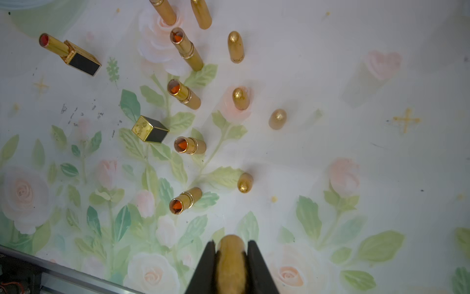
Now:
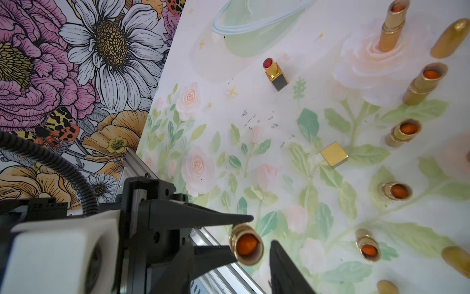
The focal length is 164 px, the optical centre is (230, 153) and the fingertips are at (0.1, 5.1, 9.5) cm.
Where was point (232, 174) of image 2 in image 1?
[70, 185]
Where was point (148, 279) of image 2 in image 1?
out of view
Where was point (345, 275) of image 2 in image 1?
[193, 233]
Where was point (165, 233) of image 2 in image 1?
out of view
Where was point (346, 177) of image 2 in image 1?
[172, 147]
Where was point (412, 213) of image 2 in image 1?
[218, 159]
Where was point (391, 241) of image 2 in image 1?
[212, 188]
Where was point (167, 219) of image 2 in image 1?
out of view
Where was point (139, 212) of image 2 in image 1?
out of view
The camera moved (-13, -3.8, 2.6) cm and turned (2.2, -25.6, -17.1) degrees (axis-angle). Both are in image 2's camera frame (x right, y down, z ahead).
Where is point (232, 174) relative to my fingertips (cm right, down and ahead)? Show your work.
Match in image 1: (70, 185)
Lens distortion: small
Corrected for the turn = (70, 185) rotated by (-2.2, 25.6, 17.1) degrees = (171, 155)
Shift in x = 171 - 232 = -61 px
Pixels from centre = 171 - 230 = -59 px
Depth = (focal length * move right - pixels from centre * move ahead) / shift = (164 * (-13) - (-59) * 2.6) / (-61) = (-2132 - (-153.4)) / (-61) = -1978.6 / (-61) = 32.4 cm
Right of the camera ~ 0.3 cm
Down from the camera ~ 3.9 cm
Offset = (right, down, depth) - fingertips = (0.3, 3.9, 32.4) - (0.1, 5.1, 9.5) = (0.2, -1.2, 22.9) cm
Between the fingers? no
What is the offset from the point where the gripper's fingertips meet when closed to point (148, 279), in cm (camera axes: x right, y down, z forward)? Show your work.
Match in image 1: out of view, so can't triangulate
Depth by eye ~ 11.5 cm
Right of the camera ~ -5.7 cm
Down from the camera ~ 8.2 cm
Offset = (right, down, depth) - fingertips = (-5.7, 8.2, 11.5) - (0.1, 5.1, 9.5) = (-5.8, 3.1, 2.0) cm
Between the fingers? no
